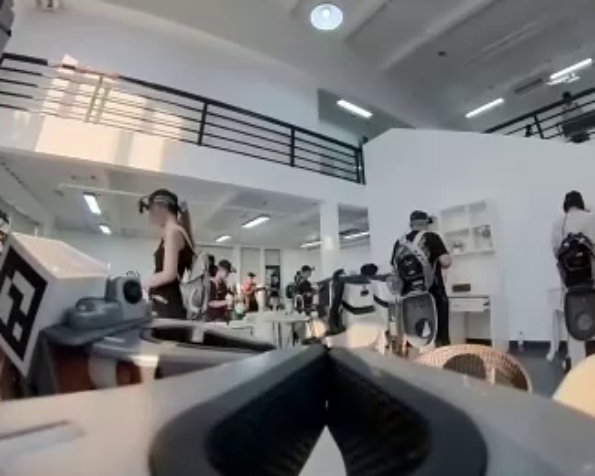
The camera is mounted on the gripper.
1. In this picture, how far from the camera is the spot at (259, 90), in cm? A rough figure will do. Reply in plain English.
The spot at (259, 90) lies at roughly 441 centimetres from the camera.
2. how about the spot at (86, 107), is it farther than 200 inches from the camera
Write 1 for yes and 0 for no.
0
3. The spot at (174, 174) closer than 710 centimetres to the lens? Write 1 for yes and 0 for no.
1
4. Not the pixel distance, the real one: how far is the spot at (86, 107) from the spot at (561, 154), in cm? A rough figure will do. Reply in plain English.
distance from the spot at (86, 107) to the spot at (561, 154) is roughly 583 centimetres
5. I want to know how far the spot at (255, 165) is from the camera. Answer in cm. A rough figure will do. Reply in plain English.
Seen from the camera, the spot at (255, 165) lies at a depth of 394 centimetres.
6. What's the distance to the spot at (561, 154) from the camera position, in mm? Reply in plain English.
The estimated depth of the spot at (561, 154) from the camera is 2229 millimetres.
